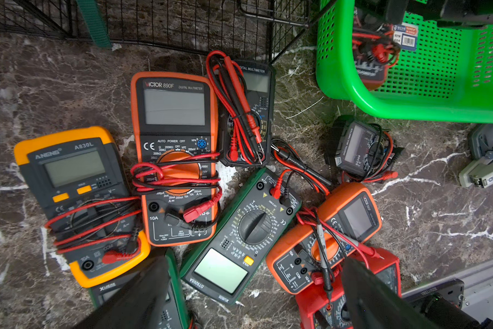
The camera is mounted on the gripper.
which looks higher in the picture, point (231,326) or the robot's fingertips The robot's fingertips.
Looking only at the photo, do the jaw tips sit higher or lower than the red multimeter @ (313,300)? Higher.
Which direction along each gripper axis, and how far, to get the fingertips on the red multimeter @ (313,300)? Right by 8.0 cm, down by 18.3 cm, forward by 8.4 cm.
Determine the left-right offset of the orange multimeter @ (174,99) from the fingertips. Left by 8.0 cm.
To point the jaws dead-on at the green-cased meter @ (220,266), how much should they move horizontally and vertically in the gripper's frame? Left by 4.4 cm, down by 12.7 cm.
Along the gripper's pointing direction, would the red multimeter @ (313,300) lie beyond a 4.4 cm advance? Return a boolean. True
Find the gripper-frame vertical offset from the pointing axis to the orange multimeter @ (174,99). Up by 5.9 cm.
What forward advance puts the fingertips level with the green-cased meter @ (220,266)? 9.2 cm.
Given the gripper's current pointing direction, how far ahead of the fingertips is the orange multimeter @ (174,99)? 12.8 cm.
